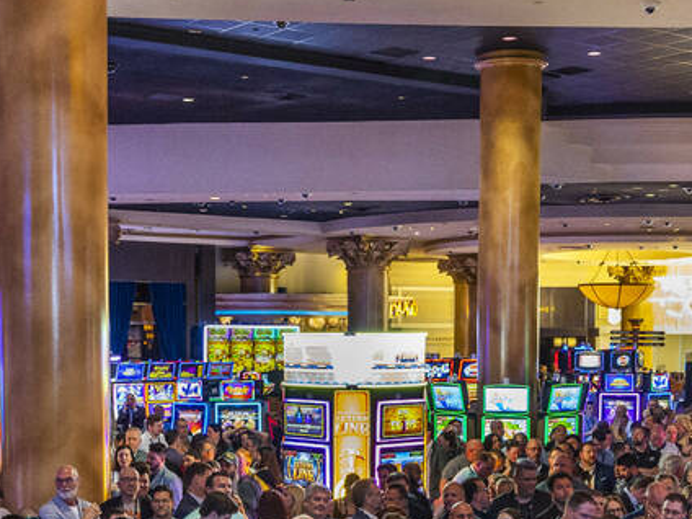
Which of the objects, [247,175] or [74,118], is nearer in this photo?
[74,118]

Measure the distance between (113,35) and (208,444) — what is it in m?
5.25

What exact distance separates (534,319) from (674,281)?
28.6 meters

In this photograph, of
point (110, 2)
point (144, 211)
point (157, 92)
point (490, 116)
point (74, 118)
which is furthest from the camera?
point (144, 211)

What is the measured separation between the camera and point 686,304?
42767mm

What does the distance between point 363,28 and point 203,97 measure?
17.4 ft

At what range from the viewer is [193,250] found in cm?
4016

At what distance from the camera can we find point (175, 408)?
1830 cm

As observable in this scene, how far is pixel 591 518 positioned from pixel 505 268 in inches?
329

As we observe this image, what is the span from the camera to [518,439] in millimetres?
12487

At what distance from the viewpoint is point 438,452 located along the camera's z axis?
12.9 metres

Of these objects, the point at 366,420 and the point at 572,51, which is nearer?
the point at 366,420

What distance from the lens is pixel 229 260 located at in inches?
1586

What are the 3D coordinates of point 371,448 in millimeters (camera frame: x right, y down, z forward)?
(235, 1741, 11827)

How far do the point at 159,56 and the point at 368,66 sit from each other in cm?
268

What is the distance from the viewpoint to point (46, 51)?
789 centimetres

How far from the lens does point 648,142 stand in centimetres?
2054

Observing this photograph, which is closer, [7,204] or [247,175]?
[7,204]

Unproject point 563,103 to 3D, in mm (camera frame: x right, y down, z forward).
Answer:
(3372, -2390, 20106)

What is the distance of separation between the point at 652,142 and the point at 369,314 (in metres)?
15.5

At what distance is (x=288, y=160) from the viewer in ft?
69.6

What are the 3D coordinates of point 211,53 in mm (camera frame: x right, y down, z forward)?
(-1601, -2449, 15779)

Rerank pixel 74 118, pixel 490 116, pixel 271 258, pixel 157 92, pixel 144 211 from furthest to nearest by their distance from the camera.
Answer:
pixel 271 258, pixel 144 211, pixel 157 92, pixel 490 116, pixel 74 118
